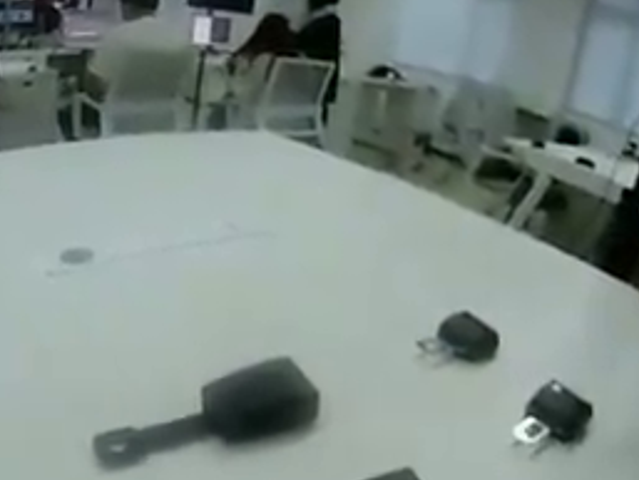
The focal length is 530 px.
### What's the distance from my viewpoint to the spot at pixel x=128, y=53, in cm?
242.4 cm.

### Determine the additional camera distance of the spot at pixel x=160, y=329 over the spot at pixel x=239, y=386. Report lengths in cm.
9.5 cm.

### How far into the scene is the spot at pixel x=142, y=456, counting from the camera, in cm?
30.4 cm.

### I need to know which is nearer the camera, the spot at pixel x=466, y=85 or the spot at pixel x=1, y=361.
The spot at pixel x=1, y=361.

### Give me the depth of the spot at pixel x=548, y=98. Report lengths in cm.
422.3 cm.

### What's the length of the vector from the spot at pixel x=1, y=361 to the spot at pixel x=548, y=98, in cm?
468.1 cm.

